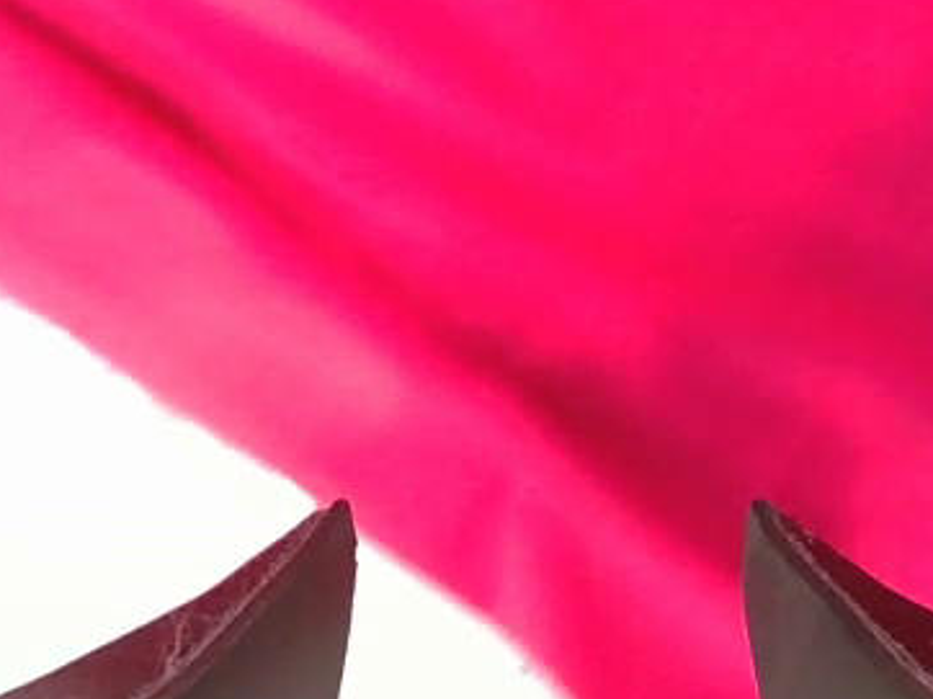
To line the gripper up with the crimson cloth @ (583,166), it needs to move 0.2 inches right.
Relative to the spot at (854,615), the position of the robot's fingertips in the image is higher.
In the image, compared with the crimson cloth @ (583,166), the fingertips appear lower.
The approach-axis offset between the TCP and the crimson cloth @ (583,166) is 1.8 inches.
